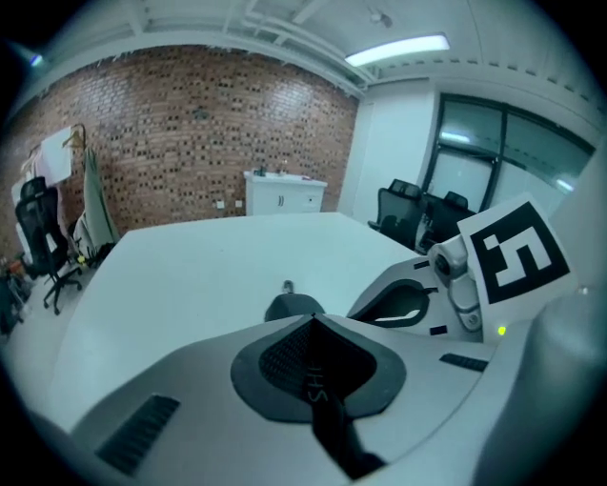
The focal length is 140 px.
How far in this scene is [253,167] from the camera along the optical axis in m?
1.75

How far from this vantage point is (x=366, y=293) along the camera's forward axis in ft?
0.50

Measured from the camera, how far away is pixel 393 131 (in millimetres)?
1596

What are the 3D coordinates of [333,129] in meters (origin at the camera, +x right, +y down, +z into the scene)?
(0.465, -1.874, 1.980)

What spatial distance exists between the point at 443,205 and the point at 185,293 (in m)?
2.34

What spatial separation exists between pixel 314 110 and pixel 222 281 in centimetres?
253.5

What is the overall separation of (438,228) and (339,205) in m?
1.80

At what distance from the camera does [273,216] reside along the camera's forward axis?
1.524ft

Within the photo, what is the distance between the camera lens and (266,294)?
0.21m

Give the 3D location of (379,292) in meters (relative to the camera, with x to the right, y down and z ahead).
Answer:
(0.080, 0.052, 0.136)

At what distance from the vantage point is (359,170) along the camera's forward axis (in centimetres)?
225.0

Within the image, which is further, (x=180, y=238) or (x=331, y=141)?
(x=331, y=141)

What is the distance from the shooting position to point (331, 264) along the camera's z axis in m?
0.29

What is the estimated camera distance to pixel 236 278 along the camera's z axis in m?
0.22

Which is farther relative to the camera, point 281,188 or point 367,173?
point 367,173

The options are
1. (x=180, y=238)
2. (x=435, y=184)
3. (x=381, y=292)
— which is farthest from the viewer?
(x=435, y=184)

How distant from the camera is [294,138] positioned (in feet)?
5.92

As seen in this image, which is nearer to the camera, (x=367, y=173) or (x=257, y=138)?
(x=257, y=138)

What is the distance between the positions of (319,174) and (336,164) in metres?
0.41

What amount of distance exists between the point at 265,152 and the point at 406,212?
6.037 feet

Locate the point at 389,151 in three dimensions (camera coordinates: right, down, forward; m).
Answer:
(1.263, -1.366, 1.739)

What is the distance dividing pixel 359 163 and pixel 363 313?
8.859 ft

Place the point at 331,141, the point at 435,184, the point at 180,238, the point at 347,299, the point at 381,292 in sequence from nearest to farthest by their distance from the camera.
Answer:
1. the point at 381,292
2. the point at 347,299
3. the point at 180,238
4. the point at 435,184
5. the point at 331,141
